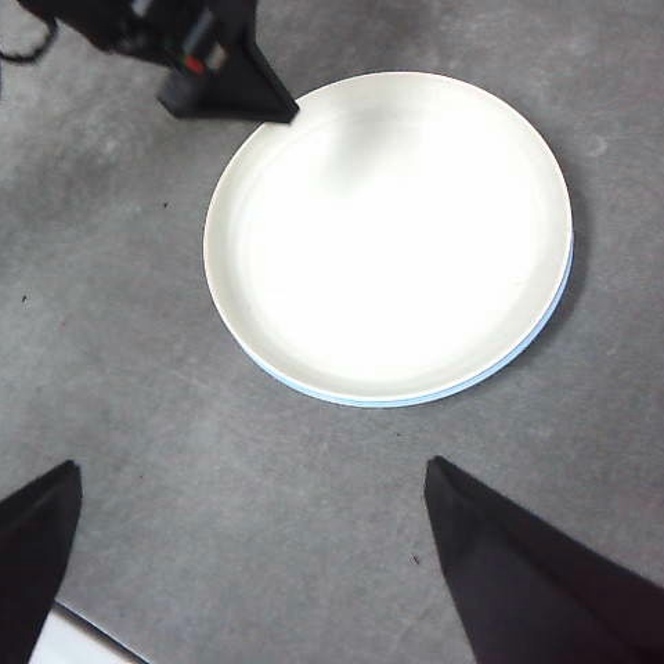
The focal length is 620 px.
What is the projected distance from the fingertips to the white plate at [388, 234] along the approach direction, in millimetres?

272

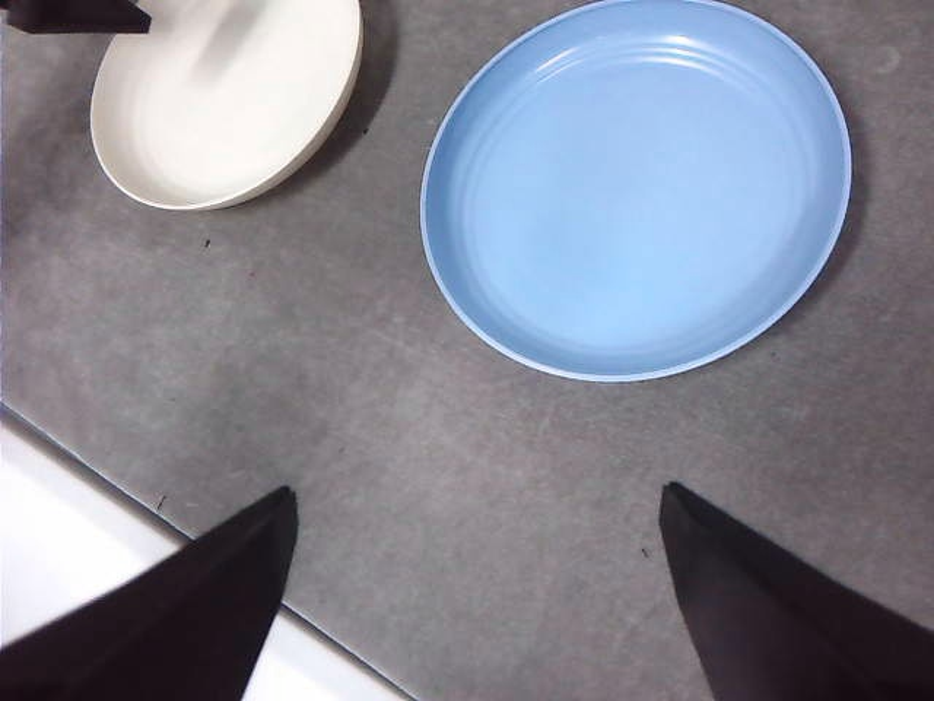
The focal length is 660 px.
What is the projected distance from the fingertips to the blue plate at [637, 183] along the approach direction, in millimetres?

237

